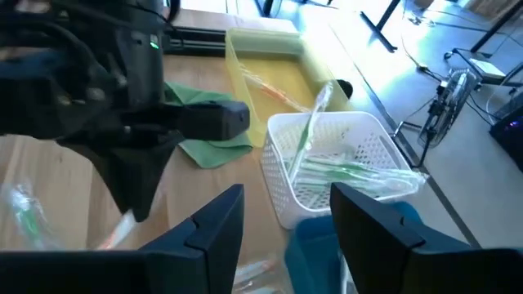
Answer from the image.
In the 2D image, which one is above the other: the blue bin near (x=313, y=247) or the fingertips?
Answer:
the fingertips
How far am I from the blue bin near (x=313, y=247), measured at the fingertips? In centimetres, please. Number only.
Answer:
27.7
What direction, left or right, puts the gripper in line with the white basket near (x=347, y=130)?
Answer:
right
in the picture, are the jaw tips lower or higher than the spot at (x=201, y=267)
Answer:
higher
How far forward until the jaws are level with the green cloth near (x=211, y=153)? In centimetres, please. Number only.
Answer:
27.6
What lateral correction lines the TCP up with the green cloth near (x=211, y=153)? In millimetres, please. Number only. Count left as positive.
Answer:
95
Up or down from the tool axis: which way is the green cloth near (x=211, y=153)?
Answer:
down
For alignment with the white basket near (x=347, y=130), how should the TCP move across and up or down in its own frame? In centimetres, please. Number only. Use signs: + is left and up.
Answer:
-12.5, -7.5
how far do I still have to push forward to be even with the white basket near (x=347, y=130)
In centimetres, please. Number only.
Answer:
33.2
